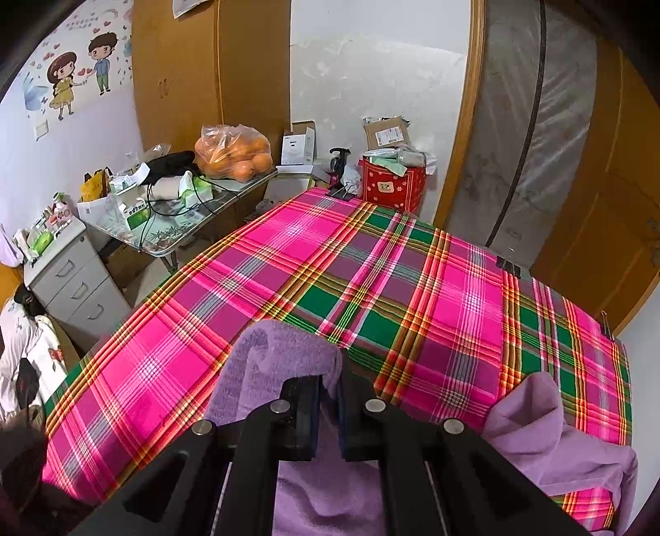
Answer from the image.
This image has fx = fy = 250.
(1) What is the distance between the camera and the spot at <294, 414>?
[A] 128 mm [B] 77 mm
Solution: B
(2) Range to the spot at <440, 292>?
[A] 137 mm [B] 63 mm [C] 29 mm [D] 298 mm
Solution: D
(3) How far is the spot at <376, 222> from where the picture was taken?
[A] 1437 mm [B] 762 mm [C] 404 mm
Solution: C
